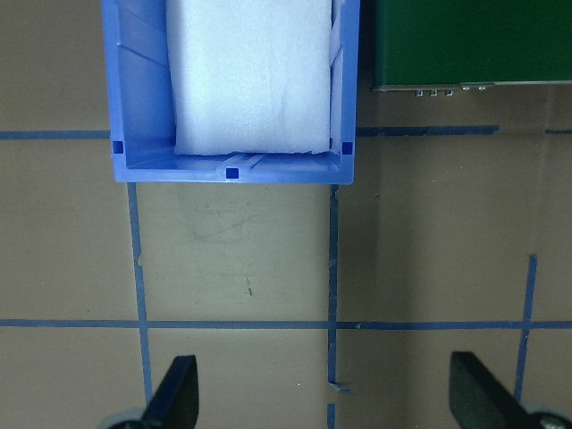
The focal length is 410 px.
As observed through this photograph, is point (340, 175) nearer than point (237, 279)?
Yes

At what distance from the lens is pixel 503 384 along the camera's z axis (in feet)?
1.747

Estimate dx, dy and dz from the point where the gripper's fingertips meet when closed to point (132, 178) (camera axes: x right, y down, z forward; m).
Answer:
(-0.143, -0.089, 0.186)

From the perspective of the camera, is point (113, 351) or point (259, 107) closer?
point (259, 107)

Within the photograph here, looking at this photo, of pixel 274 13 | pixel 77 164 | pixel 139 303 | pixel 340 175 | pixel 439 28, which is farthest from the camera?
pixel 139 303

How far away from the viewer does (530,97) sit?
18.06 inches

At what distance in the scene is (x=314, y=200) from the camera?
1.604 feet

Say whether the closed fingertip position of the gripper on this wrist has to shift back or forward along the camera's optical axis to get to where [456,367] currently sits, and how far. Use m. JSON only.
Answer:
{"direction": "back", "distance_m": 0.021}

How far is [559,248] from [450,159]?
0.174 meters

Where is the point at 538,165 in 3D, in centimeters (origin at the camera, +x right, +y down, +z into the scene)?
(28.7, -5.8, 47.4)

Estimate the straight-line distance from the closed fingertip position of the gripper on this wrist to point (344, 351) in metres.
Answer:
0.390

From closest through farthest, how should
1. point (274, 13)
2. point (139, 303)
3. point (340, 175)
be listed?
point (340, 175) → point (274, 13) → point (139, 303)

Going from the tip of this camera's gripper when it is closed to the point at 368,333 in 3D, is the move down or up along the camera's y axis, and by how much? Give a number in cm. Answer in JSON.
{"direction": "down", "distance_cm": 9.1}

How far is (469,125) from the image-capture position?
1.531 feet

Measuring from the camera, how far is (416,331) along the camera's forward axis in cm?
52.0

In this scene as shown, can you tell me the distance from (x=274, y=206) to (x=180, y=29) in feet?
0.700

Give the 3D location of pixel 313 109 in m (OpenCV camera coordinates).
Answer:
(0.026, -0.112, 0.435)

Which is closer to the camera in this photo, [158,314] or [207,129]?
[207,129]

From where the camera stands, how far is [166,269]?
1.679 feet

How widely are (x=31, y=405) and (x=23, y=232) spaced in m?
0.242

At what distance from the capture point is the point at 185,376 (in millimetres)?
131

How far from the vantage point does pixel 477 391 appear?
4.85 inches

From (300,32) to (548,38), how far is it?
0.757ft

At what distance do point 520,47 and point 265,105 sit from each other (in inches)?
9.71

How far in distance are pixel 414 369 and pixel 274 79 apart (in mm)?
394

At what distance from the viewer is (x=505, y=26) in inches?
14.84

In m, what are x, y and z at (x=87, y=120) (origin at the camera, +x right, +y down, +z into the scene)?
(-0.231, -0.110, 0.476)
